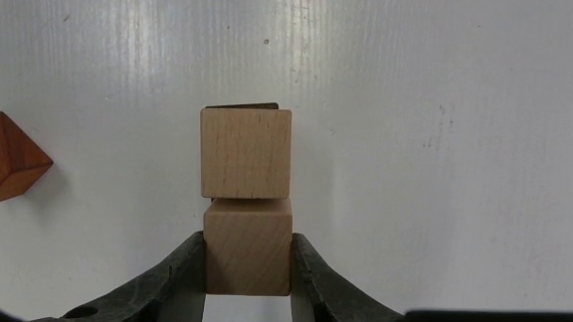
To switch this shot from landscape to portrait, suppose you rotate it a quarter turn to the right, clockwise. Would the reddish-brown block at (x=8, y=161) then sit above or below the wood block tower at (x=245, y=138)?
above

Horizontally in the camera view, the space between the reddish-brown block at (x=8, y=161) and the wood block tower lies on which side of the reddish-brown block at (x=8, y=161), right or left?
right

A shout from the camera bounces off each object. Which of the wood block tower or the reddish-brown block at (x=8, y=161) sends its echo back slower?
the reddish-brown block

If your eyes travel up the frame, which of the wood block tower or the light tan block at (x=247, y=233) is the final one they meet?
the wood block tower

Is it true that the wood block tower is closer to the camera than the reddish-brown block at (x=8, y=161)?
yes

